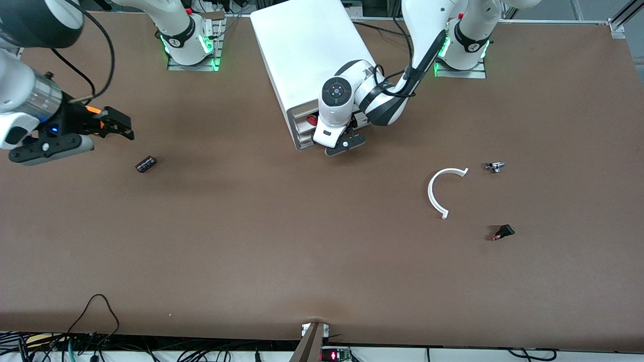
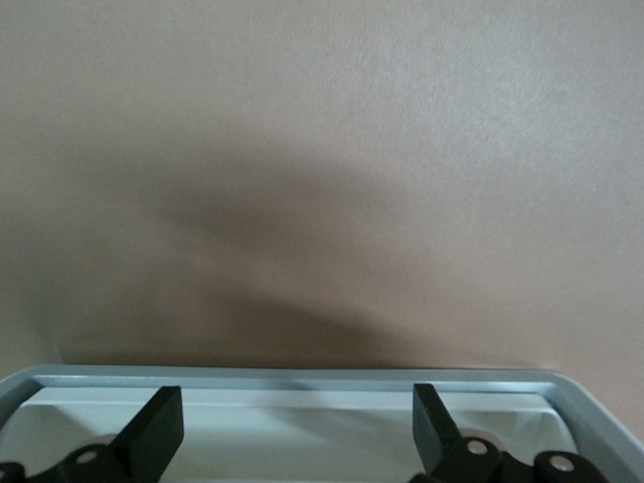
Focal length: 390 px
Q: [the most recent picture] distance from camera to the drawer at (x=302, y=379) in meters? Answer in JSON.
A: {"answer_m": 0.186}
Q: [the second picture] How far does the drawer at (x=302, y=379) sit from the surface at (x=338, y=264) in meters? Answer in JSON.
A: {"answer_m": 0.057}
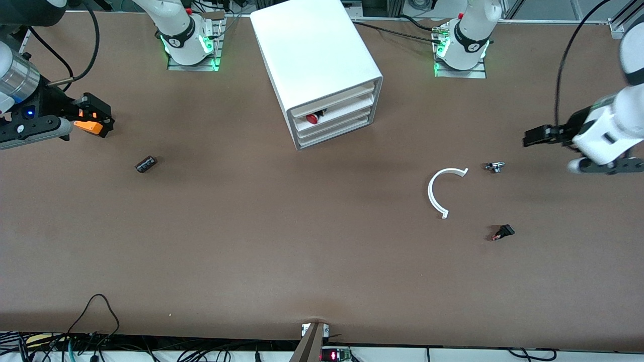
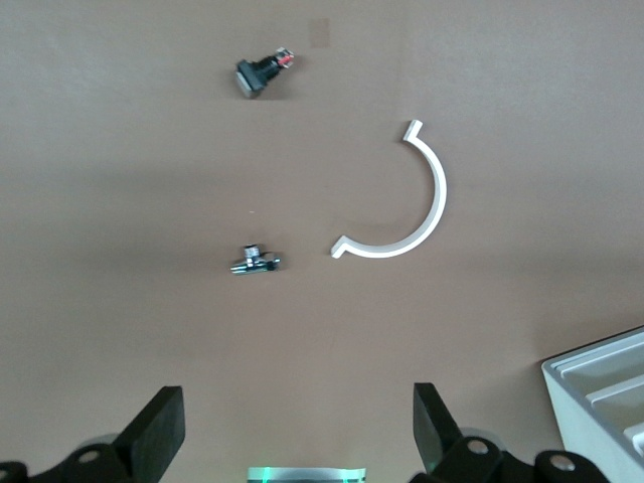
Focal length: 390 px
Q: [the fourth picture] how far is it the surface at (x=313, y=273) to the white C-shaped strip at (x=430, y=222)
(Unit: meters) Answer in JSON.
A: {"answer_m": 0.166}
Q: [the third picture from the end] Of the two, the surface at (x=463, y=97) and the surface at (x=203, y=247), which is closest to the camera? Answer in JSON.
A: {"answer": "surface at (x=463, y=97)"}
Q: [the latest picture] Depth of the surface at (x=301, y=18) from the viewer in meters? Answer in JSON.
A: {"answer_m": 0.430}
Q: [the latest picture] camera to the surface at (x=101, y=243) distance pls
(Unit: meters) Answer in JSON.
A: {"answer_m": 0.505}
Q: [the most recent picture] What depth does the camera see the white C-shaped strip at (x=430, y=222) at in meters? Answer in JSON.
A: {"answer_m": 0.495}
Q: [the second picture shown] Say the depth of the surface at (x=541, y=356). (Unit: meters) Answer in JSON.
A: {"answer_m": 0.193}
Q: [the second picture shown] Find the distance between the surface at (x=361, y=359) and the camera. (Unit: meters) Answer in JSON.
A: {"answer_m": 0.200}
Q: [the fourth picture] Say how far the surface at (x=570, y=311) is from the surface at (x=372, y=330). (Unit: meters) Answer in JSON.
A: {"answer_m": 0.286}
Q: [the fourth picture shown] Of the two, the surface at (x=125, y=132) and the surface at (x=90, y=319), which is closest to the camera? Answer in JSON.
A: {"answer": "surface at (x=125, y=132)"}
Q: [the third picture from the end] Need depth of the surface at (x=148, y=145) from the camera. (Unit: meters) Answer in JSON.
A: {"answer_m": 0.177}
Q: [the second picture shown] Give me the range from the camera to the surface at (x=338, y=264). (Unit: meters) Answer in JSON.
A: {"answer_m": 0.187}
